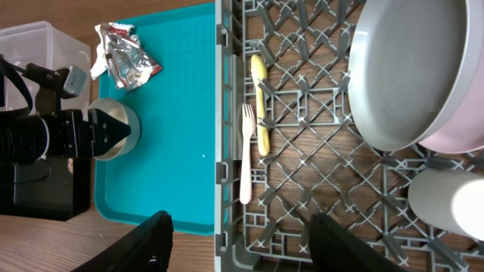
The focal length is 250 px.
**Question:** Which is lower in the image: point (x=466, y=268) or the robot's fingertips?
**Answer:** point (x=466, y=268)

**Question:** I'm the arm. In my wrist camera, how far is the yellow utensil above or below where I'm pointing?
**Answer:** 11 mm up

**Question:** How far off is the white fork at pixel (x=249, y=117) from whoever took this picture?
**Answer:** 384 mm

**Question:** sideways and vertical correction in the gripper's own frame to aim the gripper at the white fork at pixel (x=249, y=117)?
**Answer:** 14 mm right and 64 mm down

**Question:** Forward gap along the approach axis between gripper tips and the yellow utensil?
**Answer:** 317 mm

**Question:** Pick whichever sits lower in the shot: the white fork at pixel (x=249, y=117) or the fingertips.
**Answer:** the fingertips

